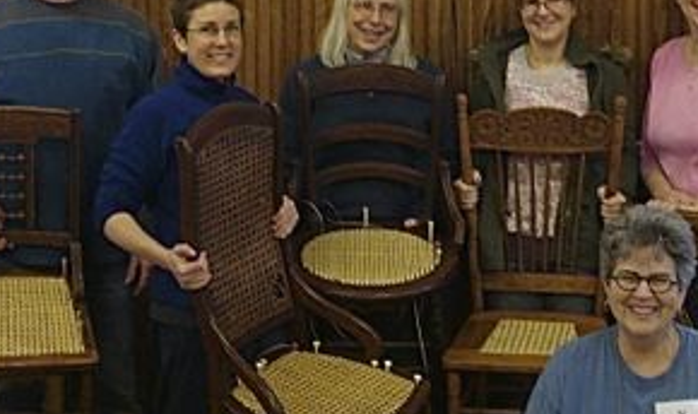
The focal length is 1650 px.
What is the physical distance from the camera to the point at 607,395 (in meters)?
2.82

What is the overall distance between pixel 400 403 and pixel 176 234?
2.08ft

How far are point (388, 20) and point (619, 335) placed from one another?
1.53 m

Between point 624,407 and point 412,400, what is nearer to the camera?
point 624,407

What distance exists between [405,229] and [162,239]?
68 cm

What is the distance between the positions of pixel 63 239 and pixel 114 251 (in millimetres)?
159

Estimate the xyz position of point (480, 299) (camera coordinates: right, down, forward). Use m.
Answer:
(0.33, 0.23, 4.12)

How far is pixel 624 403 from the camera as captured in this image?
2804mm

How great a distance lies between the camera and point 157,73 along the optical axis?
4259 mm

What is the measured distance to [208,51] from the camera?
377 cm

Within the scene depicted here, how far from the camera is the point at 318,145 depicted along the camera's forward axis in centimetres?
418

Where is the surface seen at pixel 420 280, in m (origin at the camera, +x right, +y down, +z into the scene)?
(0.17, 0.17, 3.92)

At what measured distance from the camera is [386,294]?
12.8 feet

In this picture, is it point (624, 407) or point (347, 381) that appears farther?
point (347, 381)

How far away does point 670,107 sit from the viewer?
4.04 meters

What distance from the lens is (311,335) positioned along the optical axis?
13.2ft

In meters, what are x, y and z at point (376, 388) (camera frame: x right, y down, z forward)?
(0.06, 0.40, 3.67)

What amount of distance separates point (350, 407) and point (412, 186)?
0.81 metres

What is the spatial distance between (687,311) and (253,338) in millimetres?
1103

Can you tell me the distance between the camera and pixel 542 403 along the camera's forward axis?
2865 millimetres

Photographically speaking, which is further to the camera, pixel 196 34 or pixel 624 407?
pixel 196 34
